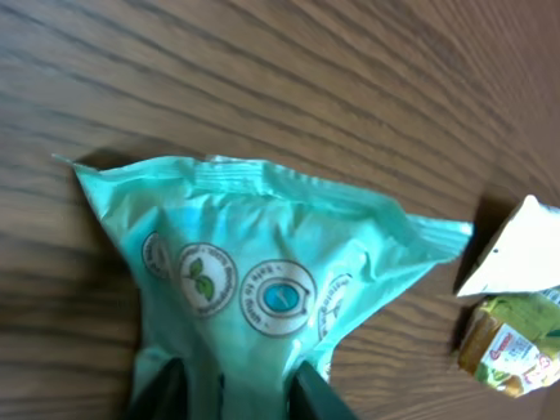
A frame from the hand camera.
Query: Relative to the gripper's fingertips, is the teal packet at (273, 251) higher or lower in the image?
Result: Higher.
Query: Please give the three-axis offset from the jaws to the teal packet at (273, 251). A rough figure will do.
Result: 1 cm right / 3 cm up / 1 cm forward.
